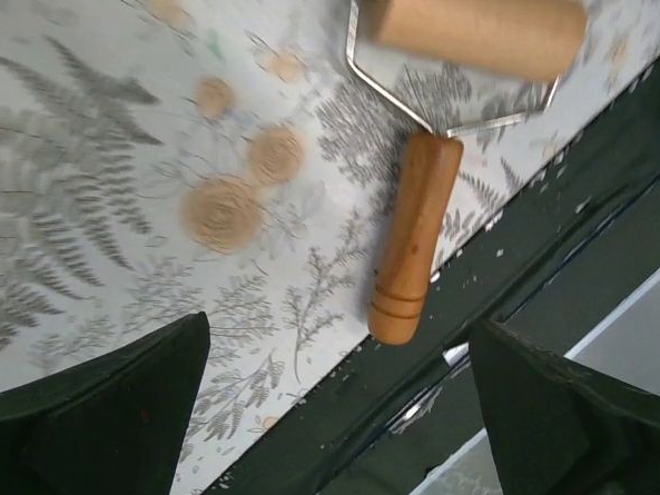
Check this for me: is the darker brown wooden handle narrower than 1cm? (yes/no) no
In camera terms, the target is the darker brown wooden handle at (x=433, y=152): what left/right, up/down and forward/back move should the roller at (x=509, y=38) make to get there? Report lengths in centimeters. left 3cm, then down 5cm, then forward 2cm
